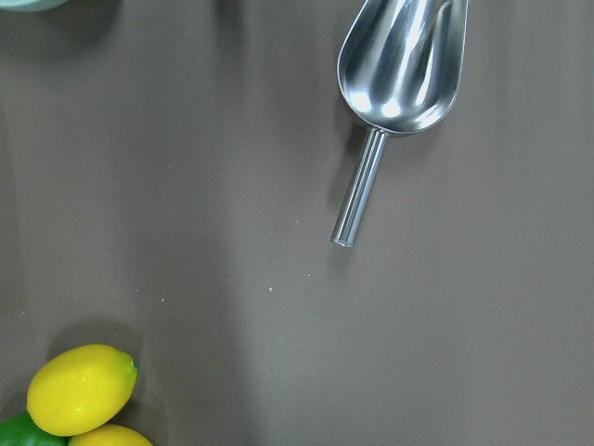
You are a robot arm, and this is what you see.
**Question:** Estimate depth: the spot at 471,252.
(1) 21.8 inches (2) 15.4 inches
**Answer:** 2

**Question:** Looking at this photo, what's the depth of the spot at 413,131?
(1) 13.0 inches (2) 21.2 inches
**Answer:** 1

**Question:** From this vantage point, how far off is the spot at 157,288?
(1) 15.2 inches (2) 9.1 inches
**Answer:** 1

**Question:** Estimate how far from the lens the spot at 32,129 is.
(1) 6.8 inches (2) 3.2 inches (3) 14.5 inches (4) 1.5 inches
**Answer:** 3

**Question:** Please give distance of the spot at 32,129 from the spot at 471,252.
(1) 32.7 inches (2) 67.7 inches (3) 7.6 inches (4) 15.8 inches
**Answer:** 4

